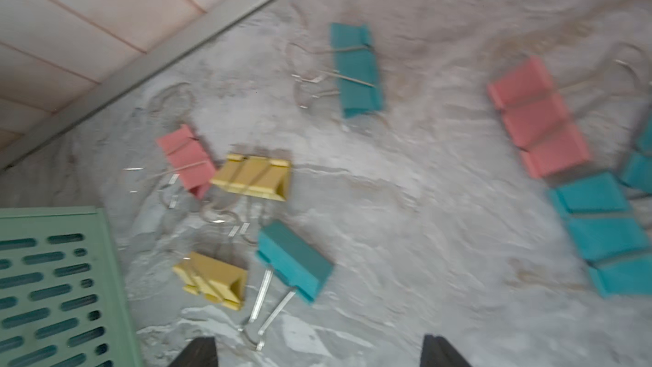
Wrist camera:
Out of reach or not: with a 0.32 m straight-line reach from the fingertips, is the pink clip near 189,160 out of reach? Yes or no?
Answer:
No
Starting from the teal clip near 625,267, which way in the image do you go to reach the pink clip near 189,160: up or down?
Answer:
up
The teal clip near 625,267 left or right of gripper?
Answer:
right
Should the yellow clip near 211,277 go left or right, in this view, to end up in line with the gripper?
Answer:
right
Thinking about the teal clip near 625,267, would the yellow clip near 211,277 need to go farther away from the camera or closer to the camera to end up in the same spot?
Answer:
closer
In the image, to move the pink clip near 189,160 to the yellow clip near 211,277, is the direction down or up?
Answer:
down
